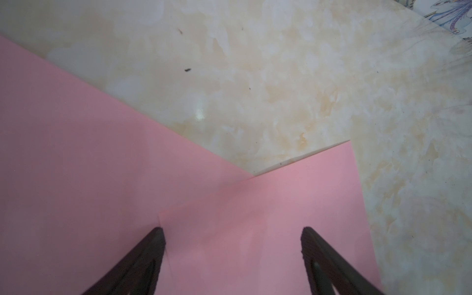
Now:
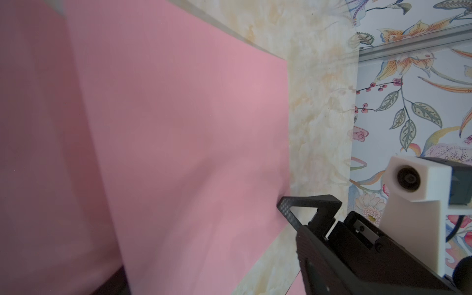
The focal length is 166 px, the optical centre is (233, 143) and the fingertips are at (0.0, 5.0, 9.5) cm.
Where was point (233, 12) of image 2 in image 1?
[283, 134]
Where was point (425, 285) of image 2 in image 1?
out of view
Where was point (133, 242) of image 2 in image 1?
out of view
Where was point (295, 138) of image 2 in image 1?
[378, 219]
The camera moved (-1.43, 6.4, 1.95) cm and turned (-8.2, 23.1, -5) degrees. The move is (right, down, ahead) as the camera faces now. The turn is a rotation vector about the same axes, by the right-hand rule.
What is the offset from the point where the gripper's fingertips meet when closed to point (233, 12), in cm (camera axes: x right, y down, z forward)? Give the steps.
In image 1: (283, 134)
Lens distortion: small
With the camera's turn undone = (283, 134) rotated by (8.2, -23.1, 5) degrees = (216, 112)
Parallax in y = 112 − 12 = 100 px
Pixels from centre = 112 − 143 = -31 px
Depth = (focal length × move down − pixels from centre × move ahead) ÷ parallax = (166 × 6.4 − (-31) × 1.95) ÷ 100 = (1062.4 − (-60.45)) ÷ 100 = 1122.85 ÷ 100 = 11.2 cm
Right of the camera ≈ 0.0 cm
Down from the camera ≈ -8.4 cm
Offset = (right, down, depth) − fingertips = (0.0, -8.4, 11.2) − (0.0, 5.0, 9.5) = (0.0, -13.4, 1.7) cm
Between the fingers? no
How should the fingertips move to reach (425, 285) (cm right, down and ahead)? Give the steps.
In image 1: out of view, so can't triangulate
Depth by eye ≈ 11.3 cm
Right of the camera ≈ 13.1 cm
Down from the camera ≈ 9.1 cm
Offset = (right, down, depth) − fingertips = (13.1, 9.1, 11.3) − (0.0, 5.0, 9.5) = (13.1, 4.1, 1.8) cm
Between the fingers? no
